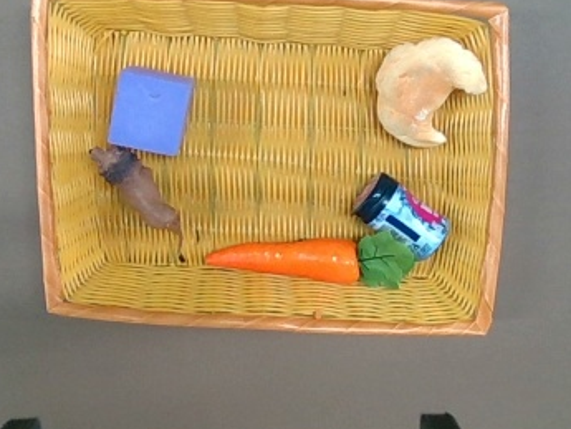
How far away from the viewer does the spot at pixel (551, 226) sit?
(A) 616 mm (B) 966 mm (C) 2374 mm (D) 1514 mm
(A)
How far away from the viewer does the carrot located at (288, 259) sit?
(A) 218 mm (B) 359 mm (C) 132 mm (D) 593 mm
(D)
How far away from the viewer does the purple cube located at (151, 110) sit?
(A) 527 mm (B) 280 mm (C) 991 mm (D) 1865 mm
(A)
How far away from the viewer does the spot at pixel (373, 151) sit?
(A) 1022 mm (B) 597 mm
(B)
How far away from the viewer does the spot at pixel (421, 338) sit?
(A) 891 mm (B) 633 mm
(B)
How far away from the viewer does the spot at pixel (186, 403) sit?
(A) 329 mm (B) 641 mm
(B)
